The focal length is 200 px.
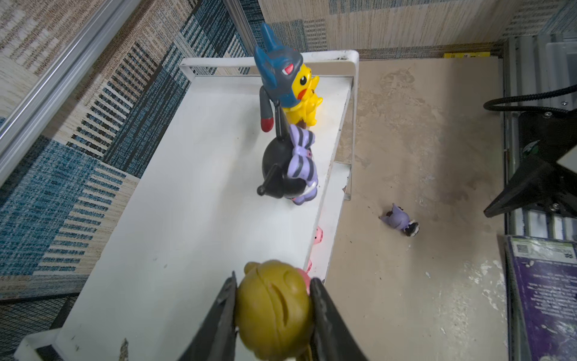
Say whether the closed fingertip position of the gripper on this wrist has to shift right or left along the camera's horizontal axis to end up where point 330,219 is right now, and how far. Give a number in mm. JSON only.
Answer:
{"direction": "right", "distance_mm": 83}

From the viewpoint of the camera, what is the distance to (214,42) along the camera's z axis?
62.8 cm

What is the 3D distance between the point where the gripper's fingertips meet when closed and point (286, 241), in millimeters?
54

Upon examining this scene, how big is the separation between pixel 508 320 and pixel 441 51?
1.944ft

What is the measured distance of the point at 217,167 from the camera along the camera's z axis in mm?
195

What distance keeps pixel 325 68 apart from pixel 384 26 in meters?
0.55

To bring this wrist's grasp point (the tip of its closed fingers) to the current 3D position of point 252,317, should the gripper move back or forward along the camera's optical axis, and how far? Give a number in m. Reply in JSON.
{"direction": "back", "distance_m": 0.018}

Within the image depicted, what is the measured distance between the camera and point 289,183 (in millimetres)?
114

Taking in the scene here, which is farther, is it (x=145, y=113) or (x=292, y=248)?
(x=145, y=113)

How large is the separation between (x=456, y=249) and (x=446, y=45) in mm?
511

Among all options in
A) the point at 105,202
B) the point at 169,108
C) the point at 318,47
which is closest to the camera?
the point at 105,202

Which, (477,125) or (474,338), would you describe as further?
(477,125)

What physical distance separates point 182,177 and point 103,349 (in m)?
0.14

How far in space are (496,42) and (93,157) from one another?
38.31 inches

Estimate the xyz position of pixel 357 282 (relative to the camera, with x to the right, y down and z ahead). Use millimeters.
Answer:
(162, 204, 408)

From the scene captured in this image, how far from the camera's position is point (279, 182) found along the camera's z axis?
4.37 inches

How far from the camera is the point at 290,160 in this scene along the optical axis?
10.9 centimetres

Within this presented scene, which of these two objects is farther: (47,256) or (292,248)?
(47,256)

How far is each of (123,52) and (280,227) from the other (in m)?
0.50

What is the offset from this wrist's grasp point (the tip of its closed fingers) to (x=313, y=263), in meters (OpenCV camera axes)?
(0.055, 0.071, 0.202)

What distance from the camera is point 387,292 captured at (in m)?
0.39

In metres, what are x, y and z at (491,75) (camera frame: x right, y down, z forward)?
(0.506, -0.217, 0.477)

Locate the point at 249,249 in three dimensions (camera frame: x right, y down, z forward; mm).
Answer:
(-21, 53, 155)

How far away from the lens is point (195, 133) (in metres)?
0.22

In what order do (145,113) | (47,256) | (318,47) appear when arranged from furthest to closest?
(318,47)
(145,113)
(47,256)

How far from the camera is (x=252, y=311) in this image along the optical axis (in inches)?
3.01

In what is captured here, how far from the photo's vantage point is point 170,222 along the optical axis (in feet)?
0.62
